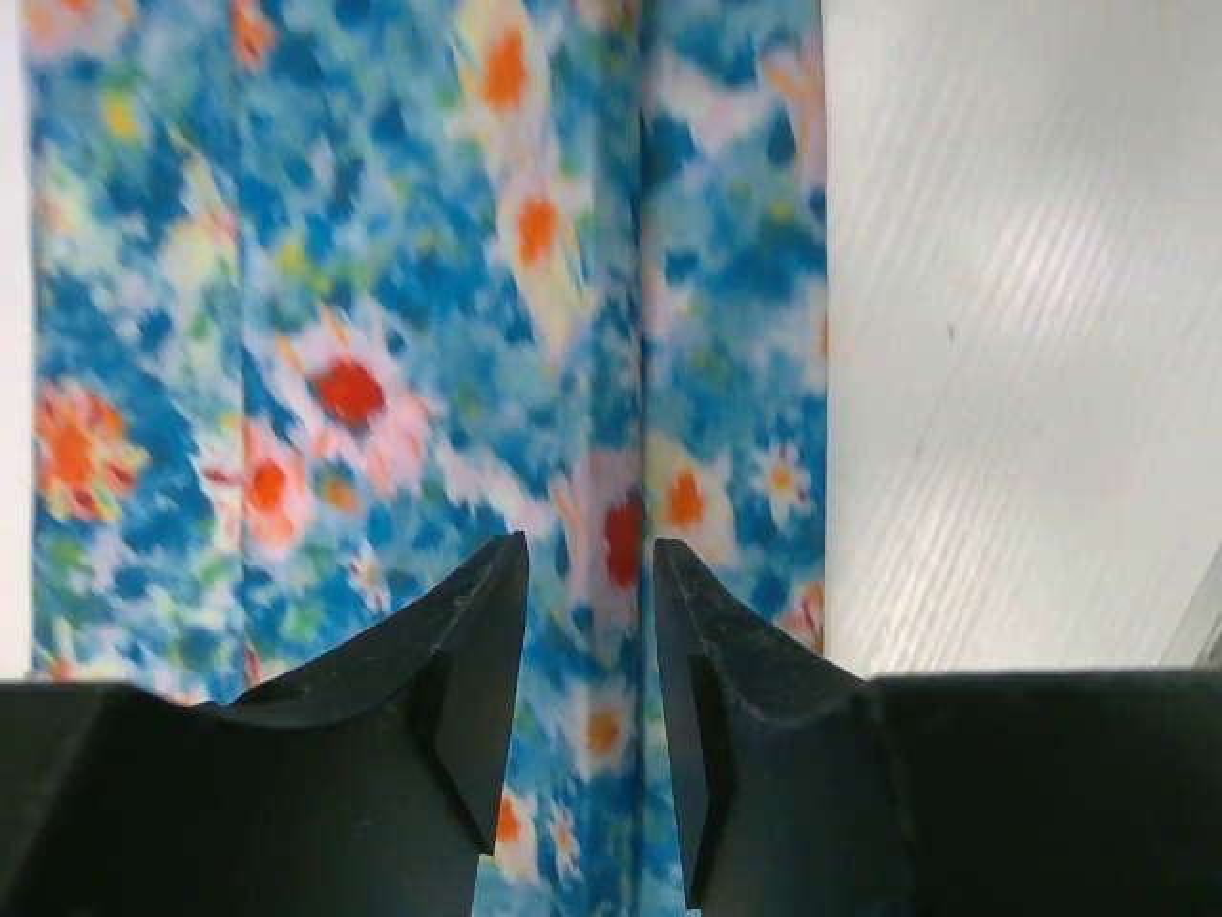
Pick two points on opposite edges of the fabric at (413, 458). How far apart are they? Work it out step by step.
Actual span ≈ 22.8 cm
Endpoints: (37, 458), (821, 458)
Span in pixels = 821 - 37 = 784 px
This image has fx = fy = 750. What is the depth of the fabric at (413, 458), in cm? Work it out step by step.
Depth = focal length * actual span / span in pixels = 750 * 22.8 / 784 = 21.8 cm
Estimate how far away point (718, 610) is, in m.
0.101
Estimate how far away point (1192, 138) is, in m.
0.169
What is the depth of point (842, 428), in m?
0.195
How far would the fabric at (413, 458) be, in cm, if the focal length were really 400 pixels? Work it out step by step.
Depth = focal length * actual span / span in pixels = 400 * 22.8 / 784 = 11.6 cm
